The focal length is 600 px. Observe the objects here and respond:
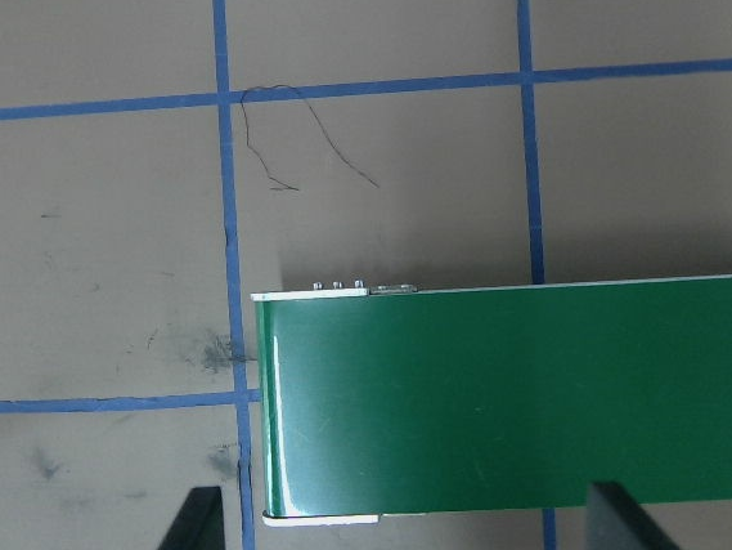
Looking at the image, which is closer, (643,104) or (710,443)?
(710,443)

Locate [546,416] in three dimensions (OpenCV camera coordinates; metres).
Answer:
(0.124, 0.098, 0.411)

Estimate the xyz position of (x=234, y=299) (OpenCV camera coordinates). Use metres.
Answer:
(-0.106, 0.020, 0.478)

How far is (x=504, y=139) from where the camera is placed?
474mm

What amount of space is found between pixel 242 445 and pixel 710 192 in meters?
0.422

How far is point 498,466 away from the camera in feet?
1.349

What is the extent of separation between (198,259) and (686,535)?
1.463ft

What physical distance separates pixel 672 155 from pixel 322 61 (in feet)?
0.938

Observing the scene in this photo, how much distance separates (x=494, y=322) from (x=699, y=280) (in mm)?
142

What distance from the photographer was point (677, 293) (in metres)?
0.410

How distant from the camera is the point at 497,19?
1.557 ft

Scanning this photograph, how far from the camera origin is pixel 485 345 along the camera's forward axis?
0.411 m

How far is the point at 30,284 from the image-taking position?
1.579ft

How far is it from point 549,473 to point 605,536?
29.6cm

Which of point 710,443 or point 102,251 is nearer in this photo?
point 710,443

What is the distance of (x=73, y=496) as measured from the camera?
0.481m

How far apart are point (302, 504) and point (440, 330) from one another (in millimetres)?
154

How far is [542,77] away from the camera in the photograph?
47.4 centimetres

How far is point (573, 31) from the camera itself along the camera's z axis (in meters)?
0.474

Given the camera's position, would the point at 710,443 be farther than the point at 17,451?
No

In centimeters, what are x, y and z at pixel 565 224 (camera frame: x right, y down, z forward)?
(15.7, -4.0, 47.4)
